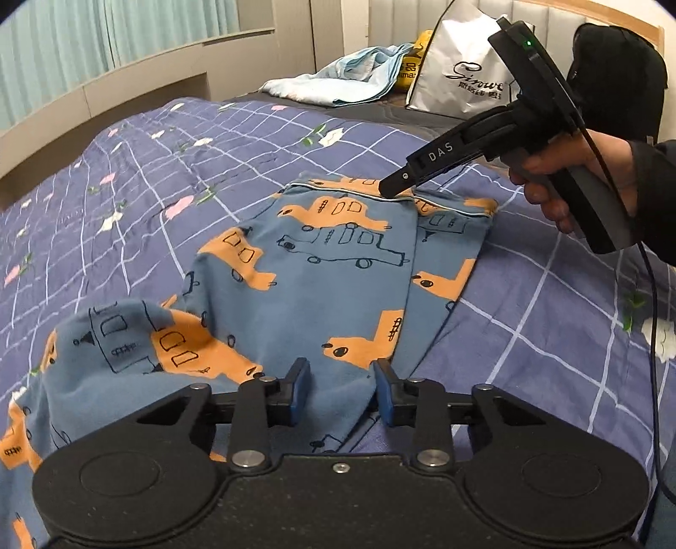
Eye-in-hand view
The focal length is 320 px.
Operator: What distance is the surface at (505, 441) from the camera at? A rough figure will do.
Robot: Looks like 6 cm.
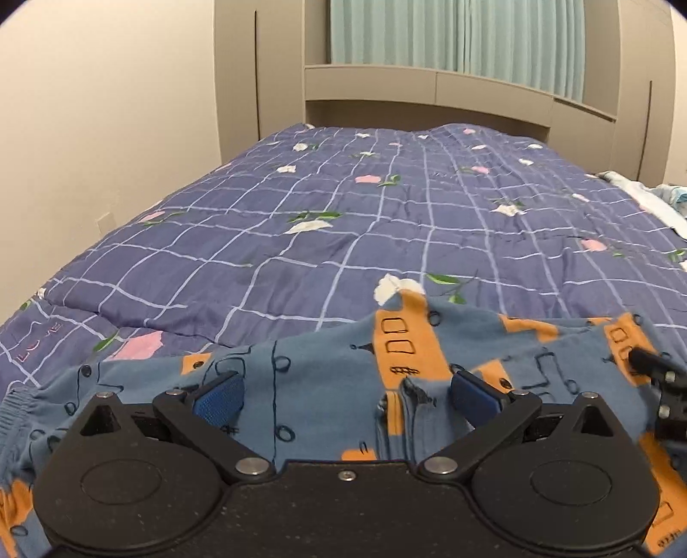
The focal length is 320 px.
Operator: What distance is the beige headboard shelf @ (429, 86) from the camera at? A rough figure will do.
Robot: Looks like 139 cm.
